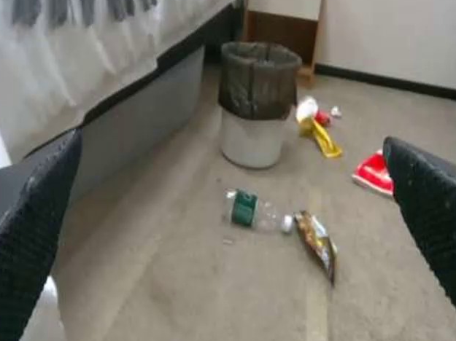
the trash can located at (260, 70) z-depth: 99.6 centimetres
the trash can located at (260, 70) real width: 21.5 centimetres
